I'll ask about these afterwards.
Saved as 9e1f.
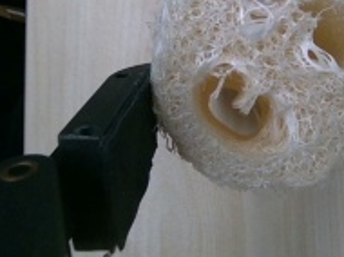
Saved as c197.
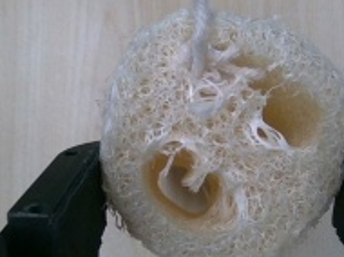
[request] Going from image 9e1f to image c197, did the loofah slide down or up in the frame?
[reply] Down
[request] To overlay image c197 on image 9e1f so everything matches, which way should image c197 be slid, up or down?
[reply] Up
